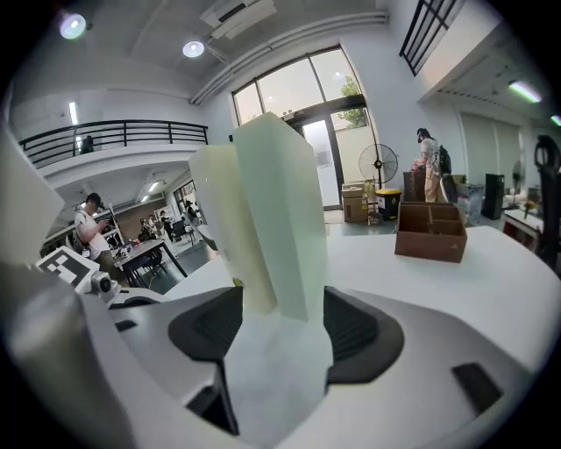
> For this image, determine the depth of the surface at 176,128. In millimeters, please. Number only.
2770
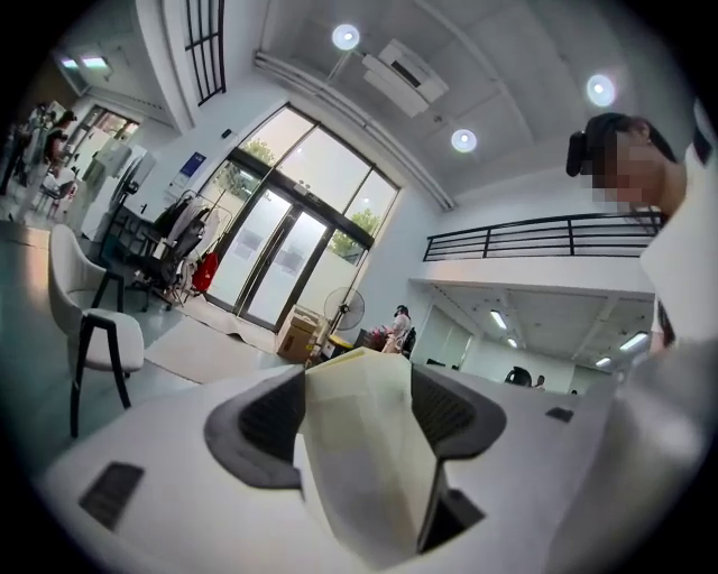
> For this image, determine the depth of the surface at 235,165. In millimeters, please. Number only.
2299
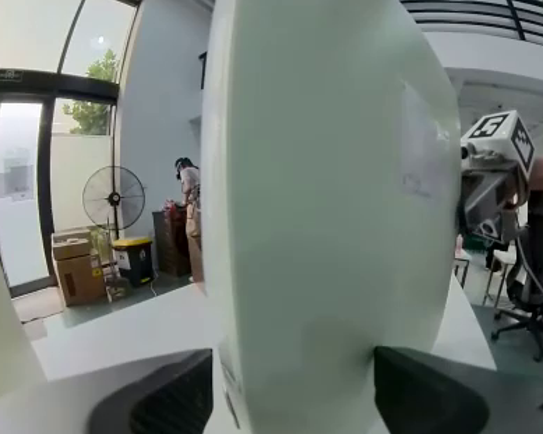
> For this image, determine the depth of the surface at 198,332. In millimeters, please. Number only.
283
